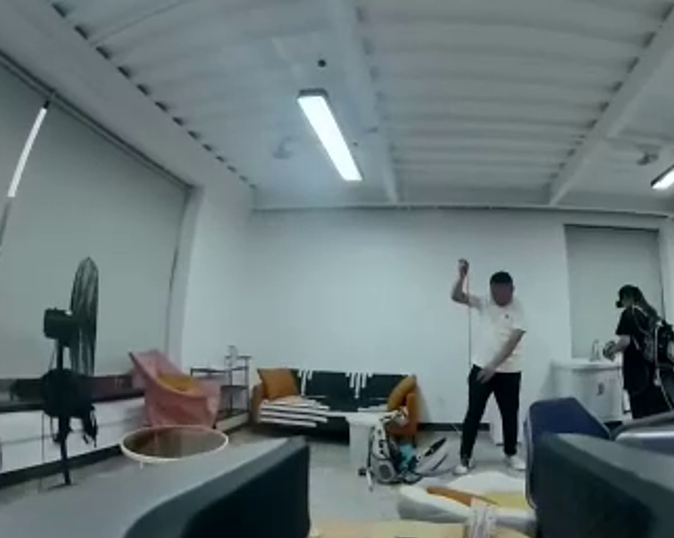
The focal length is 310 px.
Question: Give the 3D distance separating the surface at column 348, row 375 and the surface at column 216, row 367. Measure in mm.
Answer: The distance is about 1578 millimeters.

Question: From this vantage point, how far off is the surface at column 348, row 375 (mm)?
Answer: It's about 3684 millimeters away.

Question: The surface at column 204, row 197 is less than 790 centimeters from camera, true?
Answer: Yep.

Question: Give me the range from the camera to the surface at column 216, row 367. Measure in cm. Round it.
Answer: Roughly 377 centimeters.

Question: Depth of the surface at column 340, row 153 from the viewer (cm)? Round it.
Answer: Roughly 262 centimeters.

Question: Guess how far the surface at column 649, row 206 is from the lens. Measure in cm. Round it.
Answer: About 283 centimeters from the camera.

